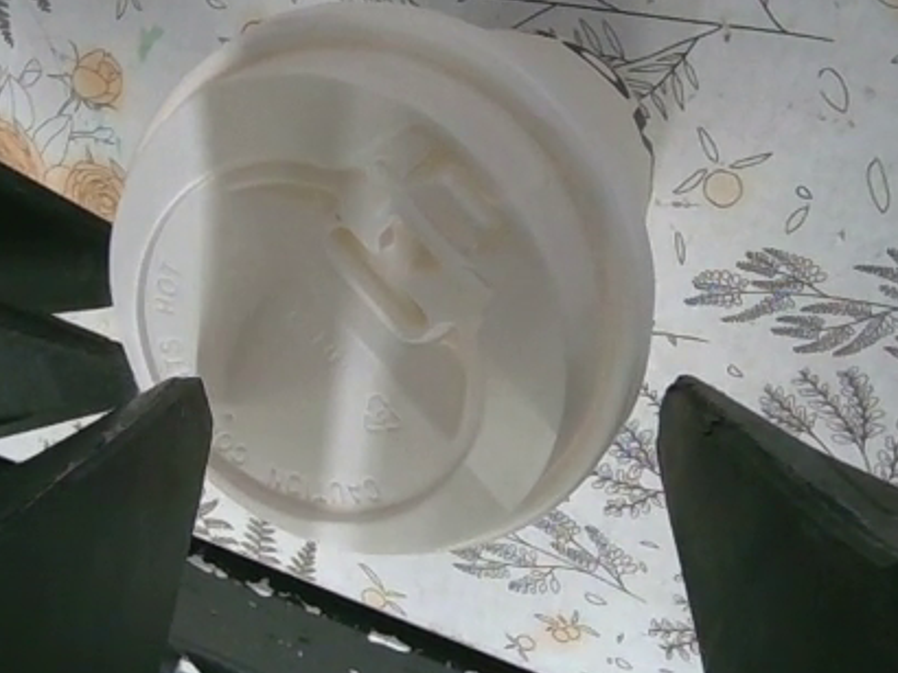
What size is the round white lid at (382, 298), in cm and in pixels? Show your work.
Physical size ~ 8.0 cm
Endpoints: (382, 9), (382, 553)
Size in pixels = 553 - 9 = 544 px
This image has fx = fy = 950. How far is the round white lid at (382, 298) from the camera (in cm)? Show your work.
Distance from the camera = focal length * physical size / size in pixels = 950 * 8.0 / 544 = 14.0 cm
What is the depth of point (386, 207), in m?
0.126
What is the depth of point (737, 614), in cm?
11.1
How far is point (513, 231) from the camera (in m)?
0.120
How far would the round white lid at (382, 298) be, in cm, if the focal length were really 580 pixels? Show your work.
Distance from the camera = focal length * physical size / size in pixels = 580 * 8.0 / 544 = 8.5 cm
